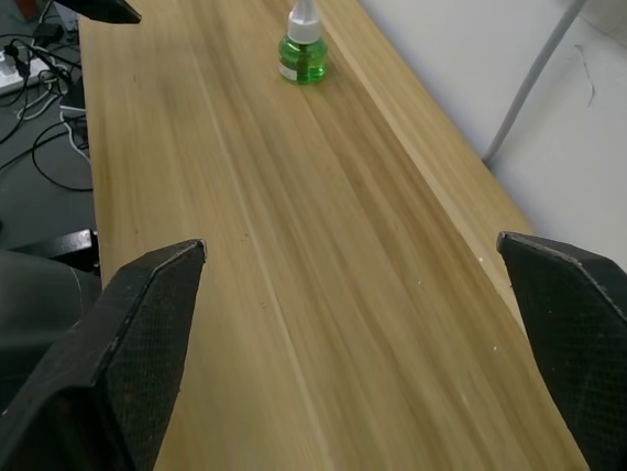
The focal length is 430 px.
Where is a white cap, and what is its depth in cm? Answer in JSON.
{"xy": [304, 22], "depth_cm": 34.9}
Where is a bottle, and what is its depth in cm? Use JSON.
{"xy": [301, 47], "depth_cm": 36.5}
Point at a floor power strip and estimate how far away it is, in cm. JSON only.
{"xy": [3, 85], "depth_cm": 119.9}
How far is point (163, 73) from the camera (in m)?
0.38
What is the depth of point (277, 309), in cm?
25.7
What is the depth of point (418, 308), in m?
0.26
